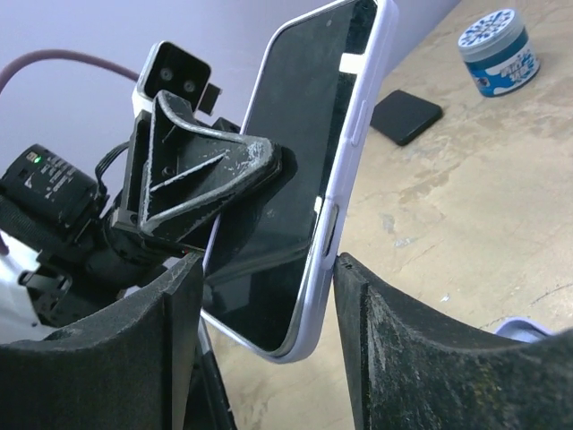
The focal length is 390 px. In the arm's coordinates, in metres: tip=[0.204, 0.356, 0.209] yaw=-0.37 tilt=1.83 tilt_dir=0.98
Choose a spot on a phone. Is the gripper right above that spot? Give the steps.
Phone: pixel (277, 232)
Spot straight below the gripper: (276, 268)
Offset right in the picture ≈ 0.006 m
Offset up in the picture ≈ 0.012 m
Picture right, in the arm's axes = (cos(yaw), sin(yaw)) = (cos(-0.37), sin(-0.37)) = (0.932, -0.362)
Picture up, in the arm's axes = (-sin(yaw), cos(yaw)) = (0.362, 0.932)
Move = offset right * picture right + offset up * picture up = 0.006 * (0.932, -0.362) + 0.012 * (0.362, 0.932) = (0.010, 0.009) m
New position = tip + move = (0.204, 0.356) + (0.010, 0.009) = (0.214, 0.365) m
Length of the move = sqrt(0.010^2 + 0.009^2) = 0.013 m
Lined up (within 0.02 m)? 0.013 < 0.02, so yes
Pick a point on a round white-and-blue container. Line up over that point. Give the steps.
Round white-and-blue container: pixel (500, 60)
Spot straight below the gripper: (276, 268)
Offset right in the picture ≈ 0.201 m
Offset up in the picture ≈ 0.322 m
Picture right, in the arm's axes = (cos(yaw), sin(yaw)) = (cos(-0.37), sin(-0.37)) = (0.932, -0.362)
Picture up, in the arm's axes = (-sin(yaw), cos(yaw)) = (0.362, 0.932)
Move = offset right * picture right + offset up * picture up = 0.201 * (0.932, -0.362) + 0.322 * (0.362, 0.932) = (0.304, 0.227) m
New position = tip + move = (0.204, 0.356) + (0.304, 0.227) = (0.508, 0.583) m
Length of the move = sqrt(0.304^2 + 0.227^2) = 0.379 m
Lined up before moving (within 0.02 m)? 0.379 >= 0.02, so no
